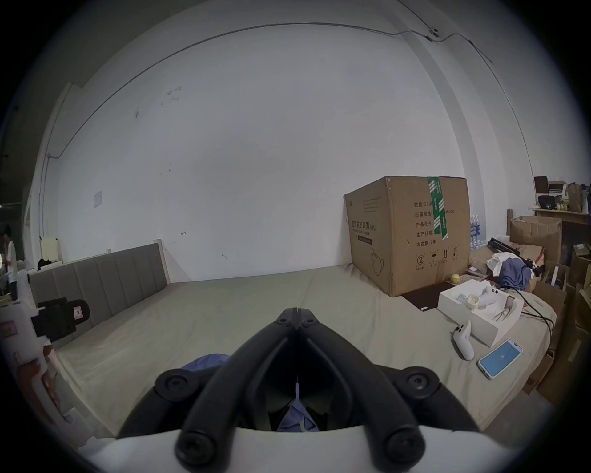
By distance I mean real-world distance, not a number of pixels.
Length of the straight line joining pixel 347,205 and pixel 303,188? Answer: Approximately 331 millimetres.
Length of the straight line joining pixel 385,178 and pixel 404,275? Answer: Approximately 406 millimetres.
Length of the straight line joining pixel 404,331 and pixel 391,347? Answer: Approximately 86 millimetres.
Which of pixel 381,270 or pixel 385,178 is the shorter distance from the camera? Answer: Pixel 385,178 is nearer.
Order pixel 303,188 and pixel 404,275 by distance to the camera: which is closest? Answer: Pixel 404,275.
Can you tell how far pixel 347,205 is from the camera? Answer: I'd estimate 1170 millimetres.
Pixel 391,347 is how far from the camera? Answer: Looks like 369 millimetres.
